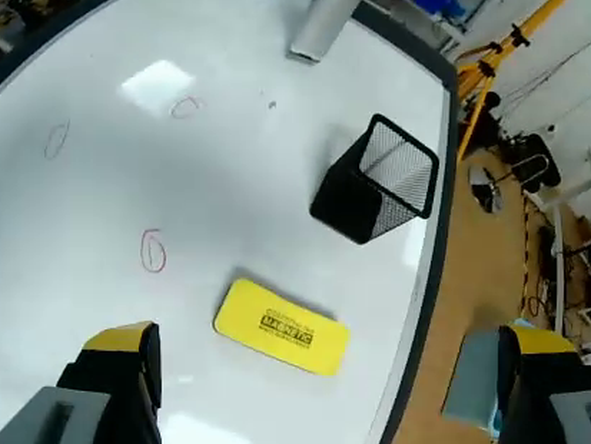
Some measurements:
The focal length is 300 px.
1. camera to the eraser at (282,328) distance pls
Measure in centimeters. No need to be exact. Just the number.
23
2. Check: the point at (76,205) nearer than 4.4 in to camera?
No
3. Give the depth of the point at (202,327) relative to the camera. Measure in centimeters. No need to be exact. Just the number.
24
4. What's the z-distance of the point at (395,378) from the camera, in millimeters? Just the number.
276
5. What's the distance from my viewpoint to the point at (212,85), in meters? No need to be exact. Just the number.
0.32
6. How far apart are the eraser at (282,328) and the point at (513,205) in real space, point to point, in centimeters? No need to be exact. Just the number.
230
